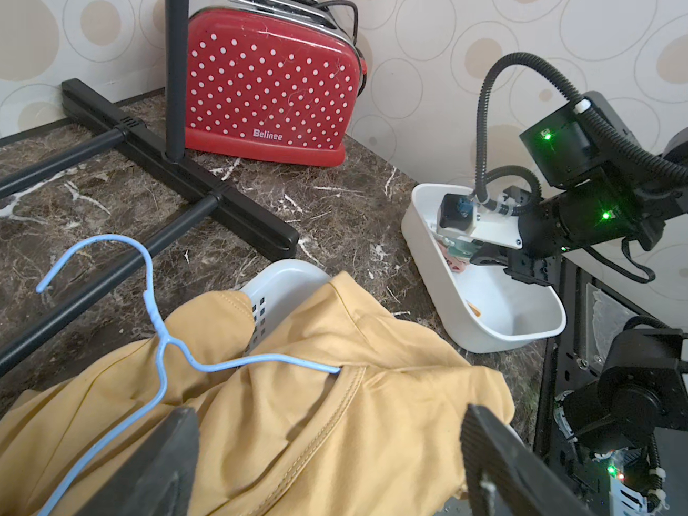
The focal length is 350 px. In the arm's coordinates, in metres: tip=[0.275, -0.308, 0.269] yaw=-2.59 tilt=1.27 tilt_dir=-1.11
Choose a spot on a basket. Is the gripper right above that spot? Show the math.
Basket: at (287, 278)
Going straight down, the gripper lands at: (265, 502)
Offset right in the picture ≈ 0.008 m
Offset up in the picture ≈ 0.165 m
Picture right, in the arm's axes = (cos(yaw), sin(yaw)) = (cos(-2.59), sin(-2.59)) = (-0.852, -0.524)
Picture up, in the arm's axes = (-sin(yaw), cos(yaw)) = (0.524, -0.852)
Move = offset right * picture right + offset up * picture up = 0.008 * (-0.852, -0.524) + 0.165 * (0.524, -0.852) = (0.080, -0.145) m
Target = tip + move = (0.275, -0.308) + (0.080, -0.145) = (0.355, -0.453) m
Length of the move = sqrt(0.080^2 + (-0.145)^2) = 0.166 m
Lined up (within 0.02 m)? 0.166 >= 0.02, so no
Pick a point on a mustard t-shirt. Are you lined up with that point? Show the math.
Mustard t-shirt: at (319, 403)
Going straight down, the gripper lands at: (265, 502)
Offset right in the picture ≈ 0.028 m
Offset up in the picture ≈ 0.049 m
Picture right, in the arm's axes = (cos(yaw), sin(yaw)) = (cos(-2.59), sin(-2.59)) = (-0.852, -0.524)
Picture up, in the arm's axes = (-sin(yaw), cos(yaw)) = (0.524, -0.852)
Move = offset right * picture right + offset up * picture up = 0.028 * (-0.852, -0.524) + 0.049 * (0.524, -0.852) = (0.002, -0.056) m
Target = tip + move = (0.275, -0.308) + (0.002, -0.056) = (0.277, -0.364) m
Length of the move = sqrt(0.002^2 + (-0.056)^2) = 0.056 m
Lined up (within 0.02 m)? 0.056 >= 0.02, so no
